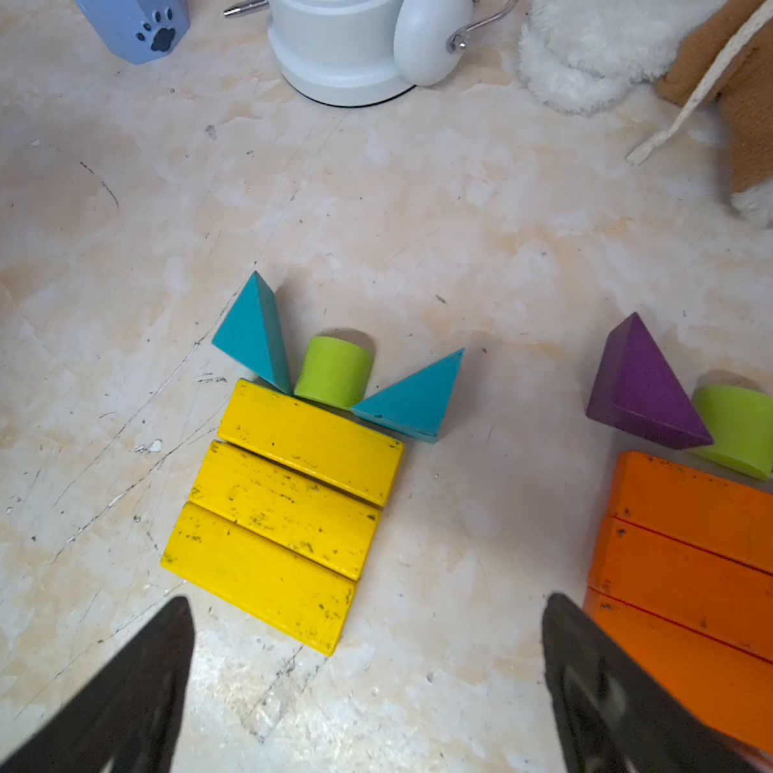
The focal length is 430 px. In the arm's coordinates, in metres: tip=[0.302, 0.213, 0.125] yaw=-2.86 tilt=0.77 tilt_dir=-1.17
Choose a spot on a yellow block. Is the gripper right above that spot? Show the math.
Yellow block: at (278, 586)
Spot straight below the gripper: (390, 573)
Error right in the image ≈ -0.050 m
Error up in the image ≈ -0.005 m
Image right, in the arm's axes = (cos(yaw), sin(yaw)) = (cos(-2.86), sin(-2.86)) = (-0.961, -0.278)
Image up, in the arm's axes = (-sin(yaw), cos(yaw)) = (0.278, -0.961)
Move = error right × image right + error up × image up = -0.050 × (-0.961, -0.278) + (-0.005) × (0.278, -0.961) = (0.047, 0.019) m
New position = tip + move = (0.302, 0.213) + (0.047, 0.019) = (0.349, 0.232) m
Length of the move = √(0.047² + 0.019²) = 0.051 m
Lined up (within 0.02 m)? 0.051 ≥ 0.02, so no
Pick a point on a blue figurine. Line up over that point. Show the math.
Blue figurine: at (141, 28)
Spot straight below the gripper: (390, 573)
Error right in the image ≈ -0.154 m
Error up in the image ≈ 0.299 m
Image right, in the arm's axes = (cos(yaw), sin(yaw)) = (cos(-2.86), sin(-2.86)) = (-0.961, -0.278)
Image up, in the arm's axes = (-sin(yaw), cos(yaw)) = (0.278, -0.961)
Move = error right × image right + error up × image up = -0.154 × (-0.961, -0.278) + 0.299 × (0.278, -0.961) = (0.231, -0.245) m
New position = tip + move = (0.302, 0.213) + (0.231, -0.245) = (0.533, -0.032) m
Length of the move = √(0.231² + (-0.245)²) = 0.337 m
Already lined up (within 0.02 m)? 0.337 ≥ 0.02, so no
